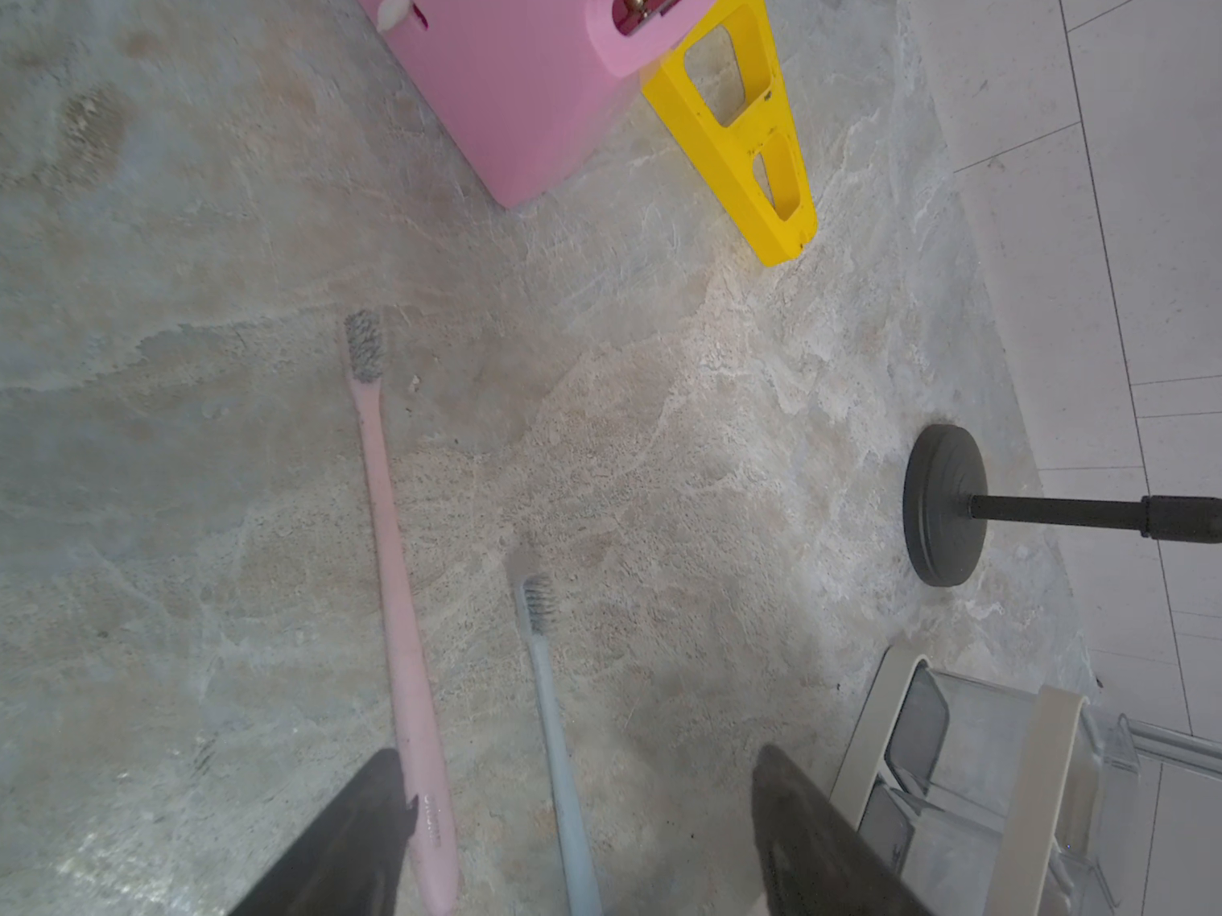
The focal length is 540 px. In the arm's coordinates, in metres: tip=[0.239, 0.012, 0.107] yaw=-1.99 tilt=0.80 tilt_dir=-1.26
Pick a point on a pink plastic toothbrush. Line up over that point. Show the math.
Pink plastic toothbrush: pixel (396, 584)
Where the gripper would land: (401, 637)
Offset right in the image ≈ -0.002 m
Offset up in the image ≈ 0.015 m
Image right, in the arm's axes = (cos(yaw), sin(yaw)) = (cos(-1.99), sin(-1.99)) = (-0.407, -0.913)
Image up, in the arm's axes = (-sin(yaw), cos(yaw)) = (0.913, -0.407)
Move = offset right * image right + offset up * image up = -0.002 * (-0.407, -0.913) + 0.015 * (0.913, -0.407) = (0.015, -0.004) m
New position = tip + move = (0.239, 0.012) + (0.015, -0.004) = (0.254, 0.008) m
Distance to move = sqrt(0.015^2 + (-0.004)^2) = 0.016 m
Lined up already (within 0.02 m)? 0.016 < 0.02, so yes
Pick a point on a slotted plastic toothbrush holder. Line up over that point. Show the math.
Slotted plastic toothbrush holder: pixel (1035, 786)
Where the gripper would land: (401, 637)
Offset right in the image ≈ 0.286 m
Offset up in the image ≈ -0.098 m
Image right, in the arm's axes = (cos(yaw), sin(yaw)) = (cos(-1.99), sin(-1.99)) = (-0.407, -0.913)
Image up, in the arm's axes = (-sin(yaw), cos(yaw)) = (0.913, -0.407)
Move = offset right * image right + offset up * image up = 0.286 * (-0.407, -0.913) + (-0.098) * (0.913, -0.407) = (-0.206, -0.221) m
New position = tip + move = (0.239, 0.012) + (-0.206, -0.221) = (0.033, -0.209) m
Distance to move = sqrt((-0.206)^2 + (-0.221)^2) = 0.302 m
Lined up already (within 0.02 m)? 0.302 >= 0.02, so no
